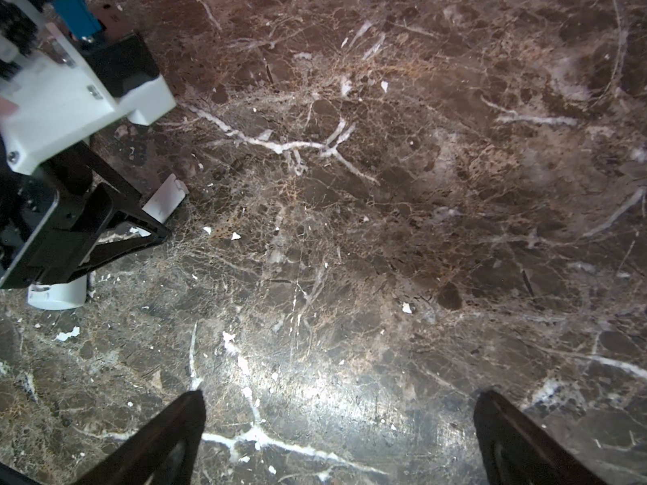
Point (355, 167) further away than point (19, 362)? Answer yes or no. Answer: no
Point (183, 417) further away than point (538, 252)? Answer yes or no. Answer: no
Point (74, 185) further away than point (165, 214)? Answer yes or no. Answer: no
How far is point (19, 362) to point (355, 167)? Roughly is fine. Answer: 15 inches
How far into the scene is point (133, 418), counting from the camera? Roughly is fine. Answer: 10 inches
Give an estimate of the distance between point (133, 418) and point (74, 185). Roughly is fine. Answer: 8 inches
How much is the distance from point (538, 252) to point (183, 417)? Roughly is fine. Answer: 8 inches
